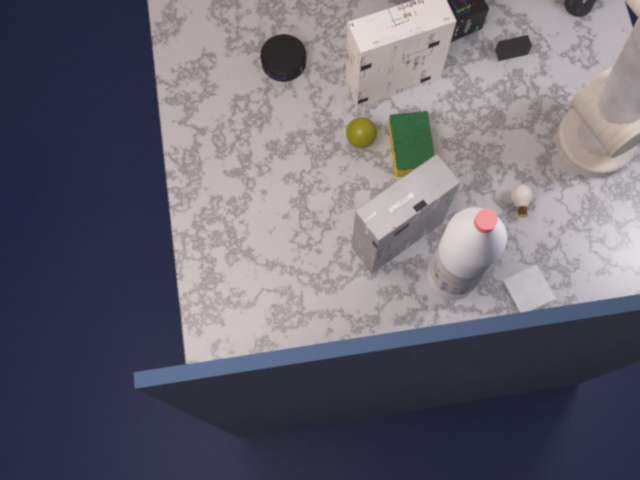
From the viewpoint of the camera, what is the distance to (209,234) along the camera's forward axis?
4.620 feet

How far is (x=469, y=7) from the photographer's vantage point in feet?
4.77

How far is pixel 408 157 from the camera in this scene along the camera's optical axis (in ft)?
4.60

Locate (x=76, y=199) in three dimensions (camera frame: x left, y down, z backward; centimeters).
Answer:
(71.4, -11.9, -233.8)

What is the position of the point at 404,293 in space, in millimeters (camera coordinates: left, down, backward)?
(-146, 92, -1374)

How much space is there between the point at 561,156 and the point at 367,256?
1.351 ft

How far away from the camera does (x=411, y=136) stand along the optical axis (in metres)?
1.42

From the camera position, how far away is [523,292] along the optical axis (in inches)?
53.81

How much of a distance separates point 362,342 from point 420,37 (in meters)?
0.57

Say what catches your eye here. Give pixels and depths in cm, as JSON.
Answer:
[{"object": "box", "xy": [397, 49], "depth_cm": 132.0}, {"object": "can", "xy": [283, 57], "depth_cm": 146.8}]

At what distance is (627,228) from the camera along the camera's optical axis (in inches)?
55.25

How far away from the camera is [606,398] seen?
7.075ft

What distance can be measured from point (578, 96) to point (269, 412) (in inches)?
32.13

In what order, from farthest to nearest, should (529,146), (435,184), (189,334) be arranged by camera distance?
(529,146)
(189,334)
(435,184)

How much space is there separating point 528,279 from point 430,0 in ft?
1.64

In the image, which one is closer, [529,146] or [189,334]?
[189,334]

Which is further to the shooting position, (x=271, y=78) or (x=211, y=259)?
(x=271, y=78)

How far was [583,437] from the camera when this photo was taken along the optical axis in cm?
212.8
